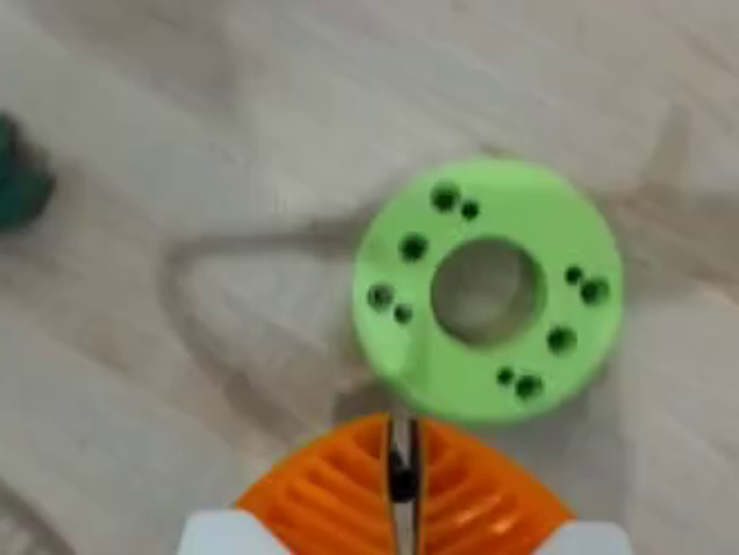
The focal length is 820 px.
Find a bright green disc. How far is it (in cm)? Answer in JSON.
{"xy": [477, 201], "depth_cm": 26.3}
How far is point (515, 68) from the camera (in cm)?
27.6
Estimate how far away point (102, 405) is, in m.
0.295
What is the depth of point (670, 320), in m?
0.290
